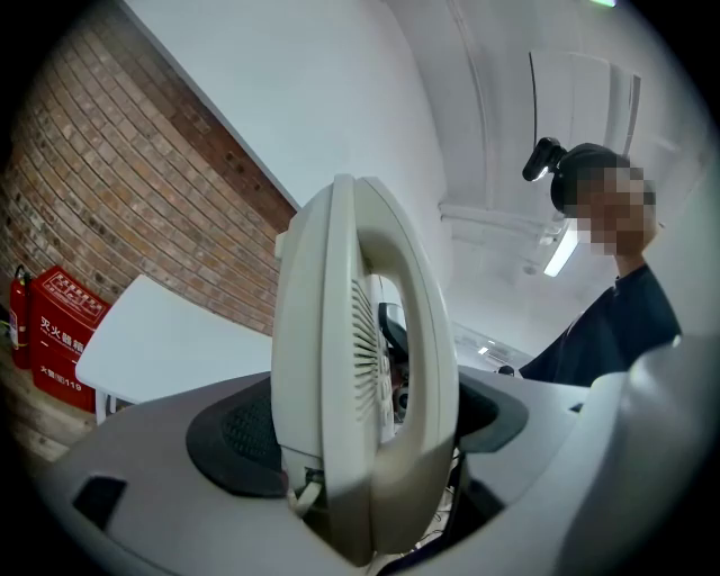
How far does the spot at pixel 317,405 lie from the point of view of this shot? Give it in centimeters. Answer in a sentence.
Measured from the camera, the spot at pixel 317,405 is 6.5 cm away.
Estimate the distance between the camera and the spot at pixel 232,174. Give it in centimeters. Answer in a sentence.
The spot at pixel 232,174 has a depth from the camera of 56.6 cm.
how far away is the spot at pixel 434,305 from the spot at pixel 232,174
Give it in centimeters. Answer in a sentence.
As the crow flies, the spot at pixel 232,174 to the spot at pixel 434,305 is 92.7 cm.
